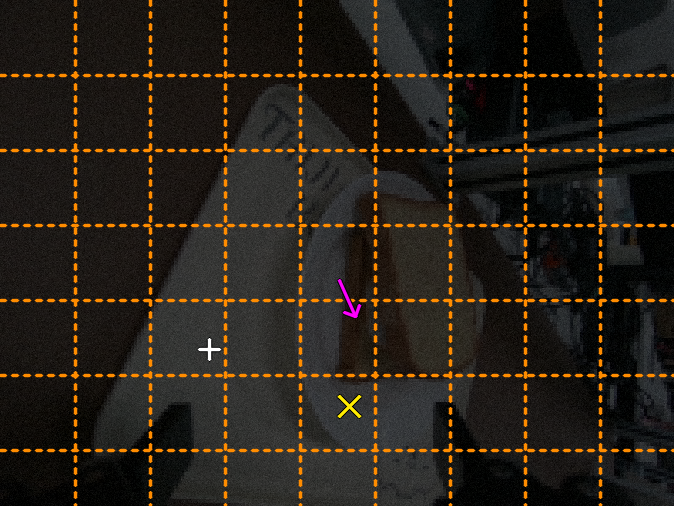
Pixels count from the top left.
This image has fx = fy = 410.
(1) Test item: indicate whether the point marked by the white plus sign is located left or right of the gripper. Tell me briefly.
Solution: Left!
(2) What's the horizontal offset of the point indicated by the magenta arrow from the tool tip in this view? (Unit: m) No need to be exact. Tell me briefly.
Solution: 0.02 m to the right, more or less.
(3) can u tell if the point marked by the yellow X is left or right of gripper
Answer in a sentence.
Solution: I'm going with right.
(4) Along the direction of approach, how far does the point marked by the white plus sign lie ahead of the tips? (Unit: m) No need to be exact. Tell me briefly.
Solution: About 0.08 m, forward only.
